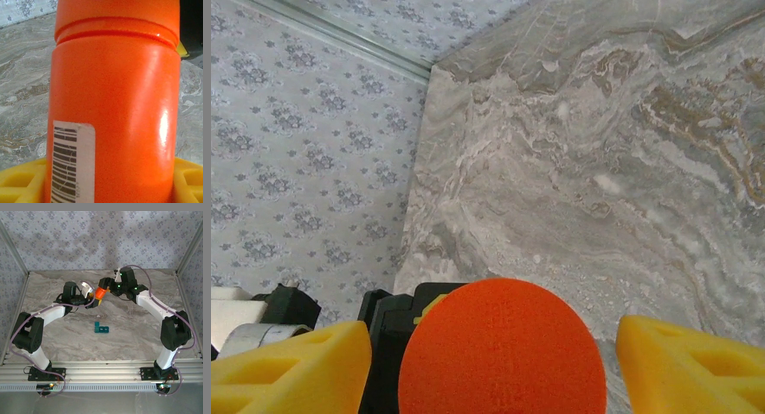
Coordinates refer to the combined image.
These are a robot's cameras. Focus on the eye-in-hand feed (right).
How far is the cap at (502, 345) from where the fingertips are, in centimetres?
0.9 centimetres.
